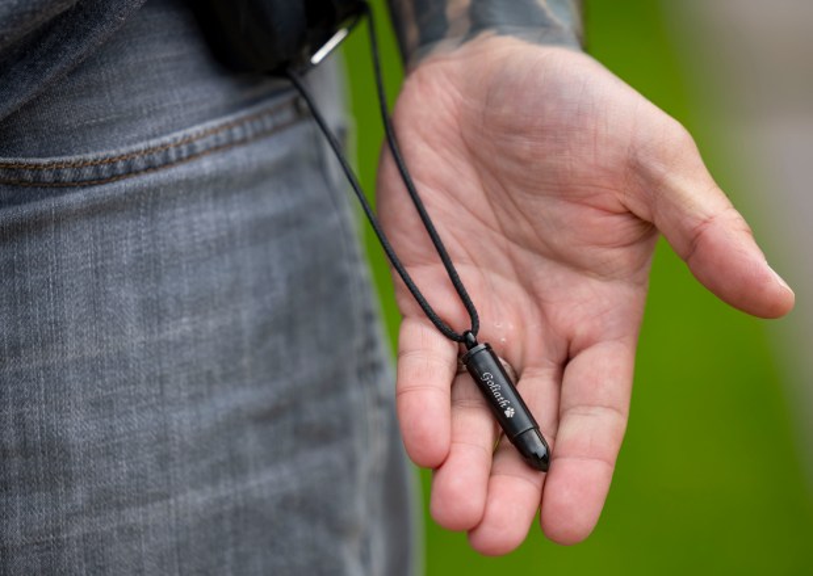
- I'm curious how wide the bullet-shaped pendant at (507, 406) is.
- 0.01 metres
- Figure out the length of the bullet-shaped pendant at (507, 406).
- 0.04 metres
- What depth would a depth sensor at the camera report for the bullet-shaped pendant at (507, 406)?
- 0.39 metres
